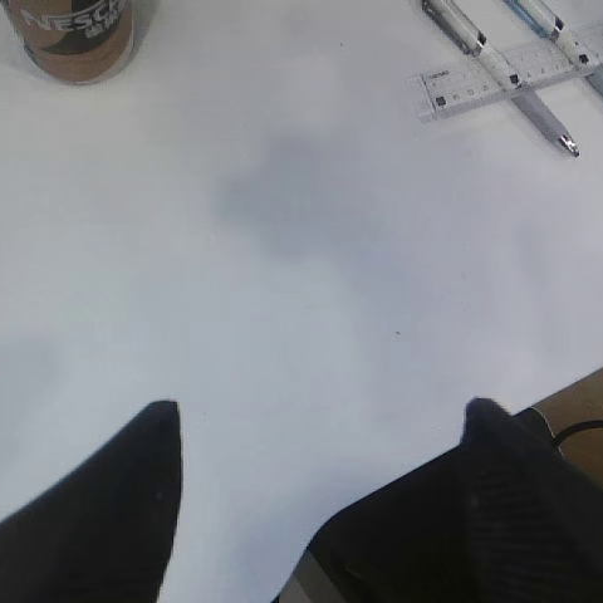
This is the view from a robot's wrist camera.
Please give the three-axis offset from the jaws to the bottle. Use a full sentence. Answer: The displacement from the fingertips to the bottle in the end-effector frame is 11.1 centimetres left, 7.3 centimetres up and 20.8 centimetres forward.
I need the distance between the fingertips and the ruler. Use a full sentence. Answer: The ruler is located 30.3 centimetres from the end effector's fingertips.
